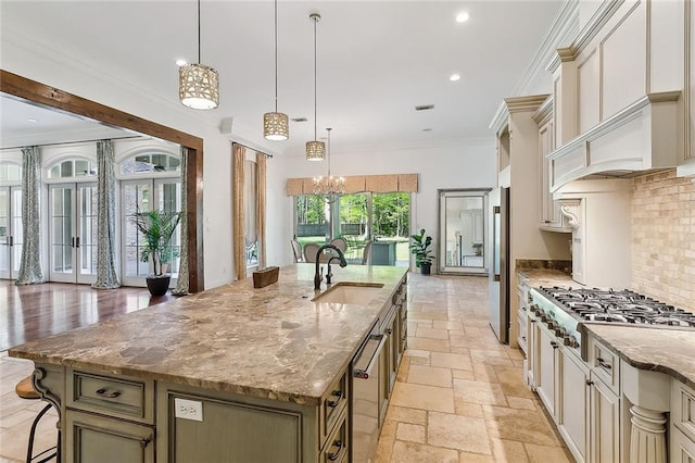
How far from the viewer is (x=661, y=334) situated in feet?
4.63

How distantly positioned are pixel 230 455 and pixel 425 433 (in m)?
1.53

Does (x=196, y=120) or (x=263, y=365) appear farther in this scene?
(x=196, y=120)

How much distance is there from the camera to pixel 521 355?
3.27 metres

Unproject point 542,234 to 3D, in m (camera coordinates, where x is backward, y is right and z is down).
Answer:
(-3.37, 2.01, 0.03)

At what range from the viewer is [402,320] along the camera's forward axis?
10.0 ft

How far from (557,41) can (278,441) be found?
14.0 feet

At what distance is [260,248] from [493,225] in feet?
17.7

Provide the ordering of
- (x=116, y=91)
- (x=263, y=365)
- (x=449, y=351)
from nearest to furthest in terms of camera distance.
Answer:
(x=263, y=365) < (x=449, y=351) < (x=116, y=91)

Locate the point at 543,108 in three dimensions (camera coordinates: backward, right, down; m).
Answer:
(-3.05, 1.83, -1.15)

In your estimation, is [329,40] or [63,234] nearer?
[329,40]

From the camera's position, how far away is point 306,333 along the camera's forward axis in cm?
143

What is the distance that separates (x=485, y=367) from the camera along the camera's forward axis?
3.06 m

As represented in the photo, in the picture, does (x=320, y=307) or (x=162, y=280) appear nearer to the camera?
(x=320, y=307)

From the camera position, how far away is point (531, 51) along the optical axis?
381 centimetres

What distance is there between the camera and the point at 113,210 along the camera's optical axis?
22.0ft

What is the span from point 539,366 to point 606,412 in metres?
1.03

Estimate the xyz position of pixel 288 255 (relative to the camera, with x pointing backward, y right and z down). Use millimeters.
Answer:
(-9250, -1673, 691)

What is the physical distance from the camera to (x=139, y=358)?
3.84 feet

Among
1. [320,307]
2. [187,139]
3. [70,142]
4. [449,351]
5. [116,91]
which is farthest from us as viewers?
[70,142]

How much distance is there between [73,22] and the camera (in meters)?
3.25

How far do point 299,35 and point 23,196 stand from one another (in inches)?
305

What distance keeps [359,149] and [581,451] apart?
7.74 meters
